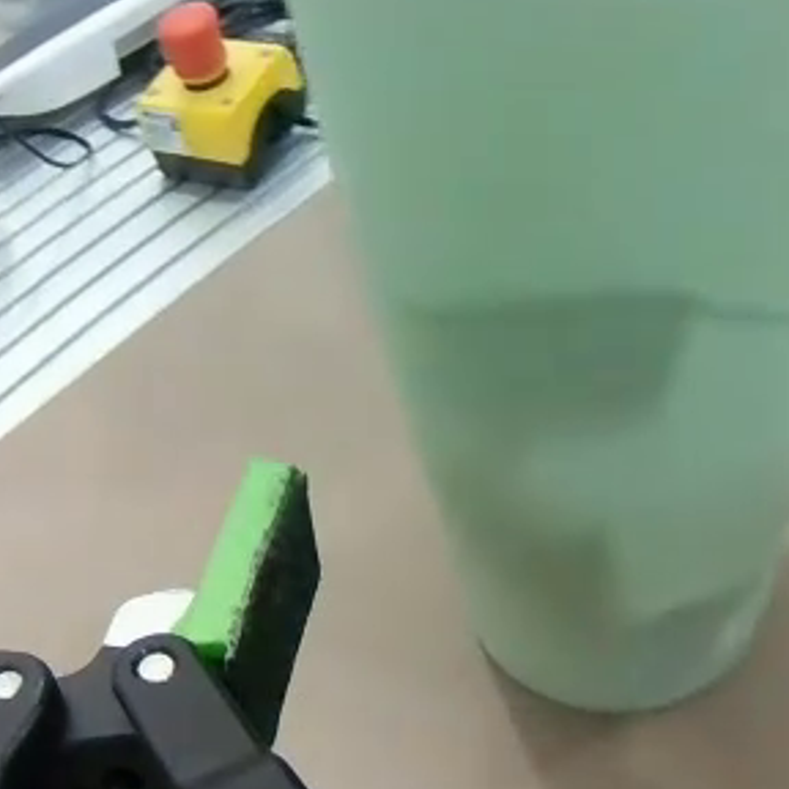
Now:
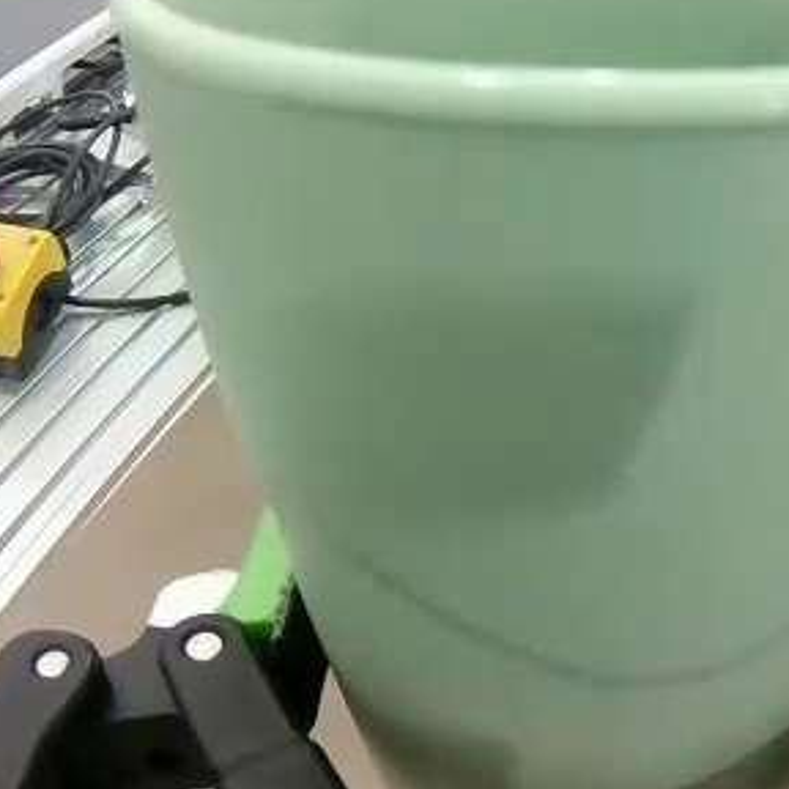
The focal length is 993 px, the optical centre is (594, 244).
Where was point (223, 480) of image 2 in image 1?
hidden
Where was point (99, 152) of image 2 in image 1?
out of view
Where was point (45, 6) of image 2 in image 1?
out of view
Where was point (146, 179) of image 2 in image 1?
hidden
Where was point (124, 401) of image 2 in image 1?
hidden
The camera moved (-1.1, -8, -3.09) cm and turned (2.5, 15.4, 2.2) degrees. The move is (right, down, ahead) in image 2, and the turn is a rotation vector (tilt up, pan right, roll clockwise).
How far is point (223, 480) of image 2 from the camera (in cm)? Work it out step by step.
In image 1: hidden, so can't triangulate
Depth by eye ≈ 33.0 cm
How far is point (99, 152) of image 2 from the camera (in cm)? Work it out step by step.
In image 1: out of view, so can't triangulate
Depth by eye ≈ 69.4 cm
